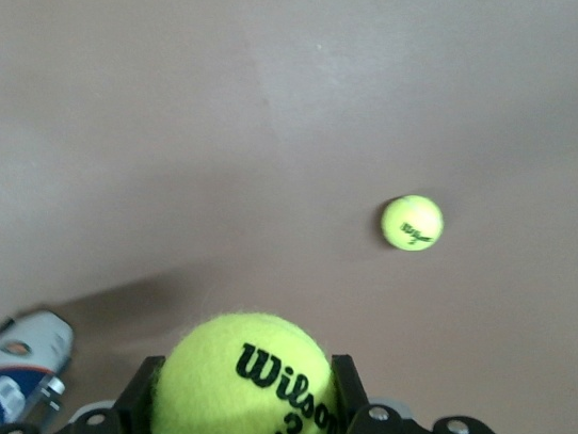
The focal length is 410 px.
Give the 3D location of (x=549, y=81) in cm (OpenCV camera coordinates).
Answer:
(32.9, -17.1, 52.9)

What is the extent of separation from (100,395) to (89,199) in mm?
267

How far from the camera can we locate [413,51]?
50.2 cm

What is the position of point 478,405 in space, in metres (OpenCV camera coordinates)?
(0.281, 0.281, 0.614)

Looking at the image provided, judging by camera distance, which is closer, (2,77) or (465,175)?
(2,77)

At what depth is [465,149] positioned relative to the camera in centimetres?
53.4

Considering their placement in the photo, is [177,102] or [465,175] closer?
[177,102]

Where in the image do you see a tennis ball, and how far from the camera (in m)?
(243,391), 0.115 m

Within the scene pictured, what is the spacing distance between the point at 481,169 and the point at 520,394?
1.143 feet

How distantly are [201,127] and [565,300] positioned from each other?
55.8cm

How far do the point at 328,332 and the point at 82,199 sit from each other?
1.180 feet

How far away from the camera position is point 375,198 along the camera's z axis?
1.748ft

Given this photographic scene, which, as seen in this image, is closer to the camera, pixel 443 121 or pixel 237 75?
pixel 237 75

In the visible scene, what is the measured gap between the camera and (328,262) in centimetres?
54.2

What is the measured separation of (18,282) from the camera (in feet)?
1.641

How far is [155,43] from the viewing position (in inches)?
18.39

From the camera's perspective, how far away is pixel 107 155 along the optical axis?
0.484 metres

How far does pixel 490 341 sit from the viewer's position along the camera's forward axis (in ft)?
1.949
